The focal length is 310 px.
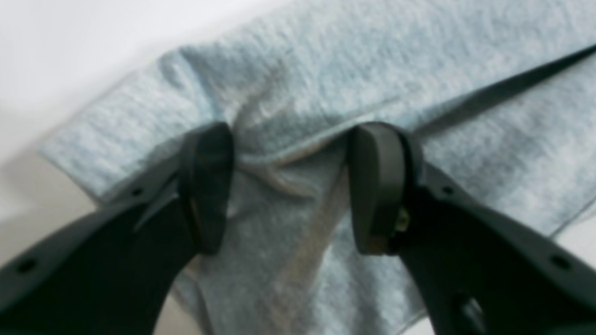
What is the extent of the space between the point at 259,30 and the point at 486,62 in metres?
0.082

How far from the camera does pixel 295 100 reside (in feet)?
0.328

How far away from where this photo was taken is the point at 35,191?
126 mm

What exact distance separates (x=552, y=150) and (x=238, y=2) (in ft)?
0.410

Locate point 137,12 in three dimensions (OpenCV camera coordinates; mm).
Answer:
(-57, -55, 109)

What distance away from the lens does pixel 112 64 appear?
0.376 ft

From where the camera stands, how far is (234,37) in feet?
0.342

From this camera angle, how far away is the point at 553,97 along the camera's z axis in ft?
0.373

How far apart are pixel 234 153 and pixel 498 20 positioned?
4.23 inches

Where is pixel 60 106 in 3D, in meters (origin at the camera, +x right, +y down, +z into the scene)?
(-0.092, -0.024, 0.119)

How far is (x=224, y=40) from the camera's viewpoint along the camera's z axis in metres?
0.105

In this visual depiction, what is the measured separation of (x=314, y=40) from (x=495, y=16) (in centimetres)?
6.9

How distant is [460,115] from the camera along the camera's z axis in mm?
114

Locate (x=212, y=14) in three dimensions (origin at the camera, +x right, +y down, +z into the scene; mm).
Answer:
(-30, -55, 110)

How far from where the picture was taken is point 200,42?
0.348 feet

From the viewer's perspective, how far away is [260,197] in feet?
0.376

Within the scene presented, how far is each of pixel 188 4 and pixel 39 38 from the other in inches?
2.20

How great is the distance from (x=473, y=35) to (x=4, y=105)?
178mm
